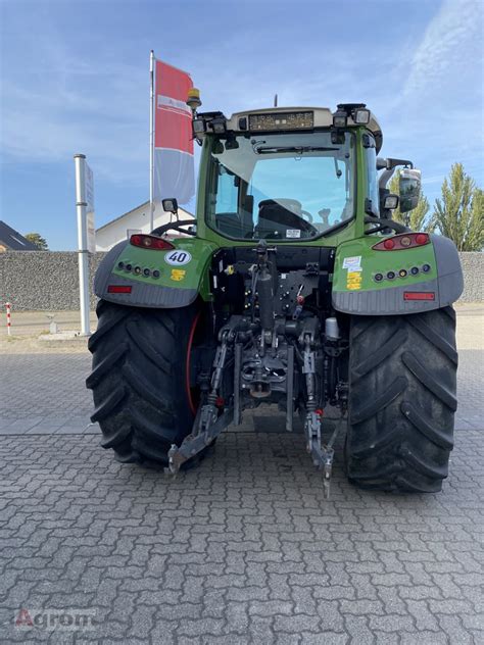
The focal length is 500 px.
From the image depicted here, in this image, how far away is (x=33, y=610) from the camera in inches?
88.0

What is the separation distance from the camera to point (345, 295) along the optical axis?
2.94m

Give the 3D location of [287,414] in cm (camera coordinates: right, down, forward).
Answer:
(29, 59, 320)

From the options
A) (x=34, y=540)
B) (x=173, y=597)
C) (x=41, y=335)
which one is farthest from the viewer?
(x=41, y=335)

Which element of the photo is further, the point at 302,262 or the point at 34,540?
the point at 302,262

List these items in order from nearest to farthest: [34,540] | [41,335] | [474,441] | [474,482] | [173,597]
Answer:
1. [173,597]
2. [34,540]
3. [474,482]
4. [474,441]
5. [41,335]

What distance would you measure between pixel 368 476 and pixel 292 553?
0.70 metres

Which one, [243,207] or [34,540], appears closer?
[34,540]

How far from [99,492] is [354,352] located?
197 centimetres

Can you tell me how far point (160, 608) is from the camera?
224cm

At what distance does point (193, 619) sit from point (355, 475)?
1.35 meters

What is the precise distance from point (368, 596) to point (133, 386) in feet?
5.85

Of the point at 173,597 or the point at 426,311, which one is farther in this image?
the point at 426,311

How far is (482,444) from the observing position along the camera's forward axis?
14.7 ft

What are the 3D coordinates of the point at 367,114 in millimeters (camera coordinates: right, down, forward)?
(864, -1435, 3463)

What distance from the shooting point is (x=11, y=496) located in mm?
3398

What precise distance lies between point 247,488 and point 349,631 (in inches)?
57.5

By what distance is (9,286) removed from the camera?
17.2m

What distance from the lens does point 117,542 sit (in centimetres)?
279

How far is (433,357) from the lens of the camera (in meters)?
2.91

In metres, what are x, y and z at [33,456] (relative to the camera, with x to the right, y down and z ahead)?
(-1.74, 1.12, 4.17)

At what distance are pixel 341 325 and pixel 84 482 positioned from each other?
84.7 inches

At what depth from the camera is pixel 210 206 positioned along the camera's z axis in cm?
407
